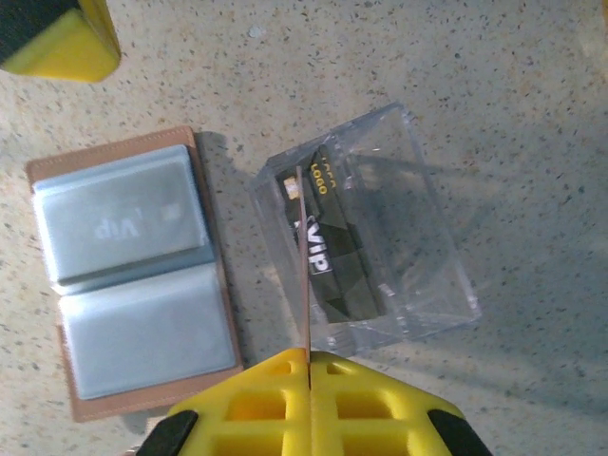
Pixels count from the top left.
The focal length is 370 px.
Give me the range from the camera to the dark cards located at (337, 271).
About 18.3 cm
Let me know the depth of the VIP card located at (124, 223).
About 21.4 cm
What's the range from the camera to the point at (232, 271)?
About 22.6 cm
